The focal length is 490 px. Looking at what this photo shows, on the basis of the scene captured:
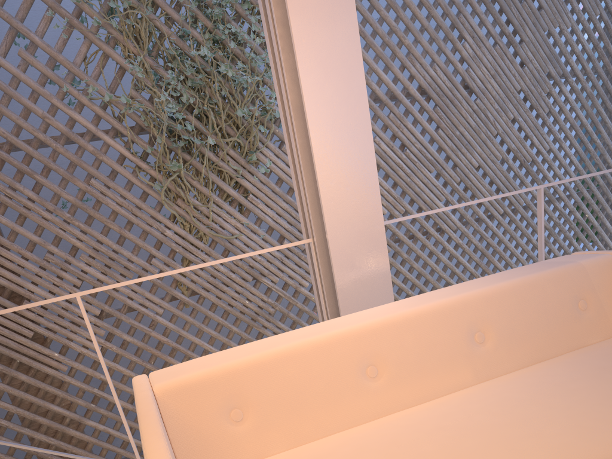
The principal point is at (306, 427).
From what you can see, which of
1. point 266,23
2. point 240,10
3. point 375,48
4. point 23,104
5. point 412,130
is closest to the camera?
point 266,23

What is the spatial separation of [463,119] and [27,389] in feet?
9.64

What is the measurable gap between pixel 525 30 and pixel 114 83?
2.54 meters

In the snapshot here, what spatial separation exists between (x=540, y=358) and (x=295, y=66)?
32.4 inches

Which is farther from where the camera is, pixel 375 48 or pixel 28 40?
pixel 28 40

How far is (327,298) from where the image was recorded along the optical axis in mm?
1263

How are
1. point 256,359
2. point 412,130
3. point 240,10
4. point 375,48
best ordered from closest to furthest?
point 256,359 < point 240,10 < point 375,48 < point 412,130

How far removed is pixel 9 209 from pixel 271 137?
1.99 meters

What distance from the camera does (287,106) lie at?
1.11 meters

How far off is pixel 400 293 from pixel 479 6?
1.66m

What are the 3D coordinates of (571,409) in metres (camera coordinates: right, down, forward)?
(0.37, -0.03, 0.69)

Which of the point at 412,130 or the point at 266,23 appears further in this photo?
the point at 412,130

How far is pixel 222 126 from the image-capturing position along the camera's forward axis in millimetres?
2380

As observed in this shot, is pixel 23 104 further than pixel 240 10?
No

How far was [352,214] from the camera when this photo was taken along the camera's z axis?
1.14 m

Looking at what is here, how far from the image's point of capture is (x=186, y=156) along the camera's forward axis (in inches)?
93.4

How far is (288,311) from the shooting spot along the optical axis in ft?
9.26

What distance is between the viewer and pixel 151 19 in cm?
217

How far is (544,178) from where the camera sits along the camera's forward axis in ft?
11.5

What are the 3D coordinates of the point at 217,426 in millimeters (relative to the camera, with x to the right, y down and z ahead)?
(-137, -1, 762)

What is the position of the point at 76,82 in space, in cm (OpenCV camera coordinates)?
(-102, -153, 219)

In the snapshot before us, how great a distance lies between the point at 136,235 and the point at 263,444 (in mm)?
3438

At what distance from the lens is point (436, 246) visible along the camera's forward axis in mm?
3230
